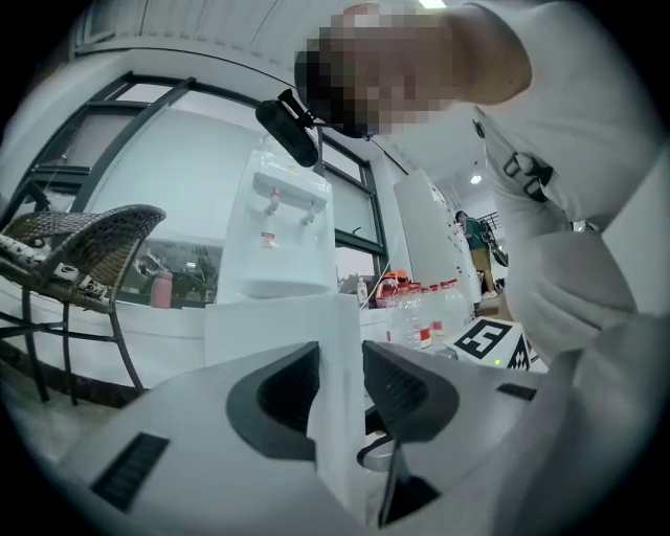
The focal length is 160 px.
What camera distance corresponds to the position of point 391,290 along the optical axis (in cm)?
133.2

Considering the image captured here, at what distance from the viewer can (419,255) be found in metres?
1.470

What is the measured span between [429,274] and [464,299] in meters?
0.529

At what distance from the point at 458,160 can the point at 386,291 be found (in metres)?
3.068

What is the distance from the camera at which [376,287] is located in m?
1.646

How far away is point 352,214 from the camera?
1.677 m

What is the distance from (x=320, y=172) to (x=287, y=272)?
1.418 m

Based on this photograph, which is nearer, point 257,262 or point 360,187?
point 257,262

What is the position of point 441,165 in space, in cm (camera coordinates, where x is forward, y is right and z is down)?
(241.9, 197.2, -196.4)

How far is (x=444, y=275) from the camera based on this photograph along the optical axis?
4.149 feet

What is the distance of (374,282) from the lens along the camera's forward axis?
1731mm

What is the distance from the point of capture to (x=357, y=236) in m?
1.565

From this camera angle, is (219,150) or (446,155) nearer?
(219,150)

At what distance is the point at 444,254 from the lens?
128.4 centimetres

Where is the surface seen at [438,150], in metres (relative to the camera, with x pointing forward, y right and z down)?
(2.132, 1.750, -2.076)

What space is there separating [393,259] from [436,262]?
45.1 cm

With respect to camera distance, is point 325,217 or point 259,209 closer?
point 259,209
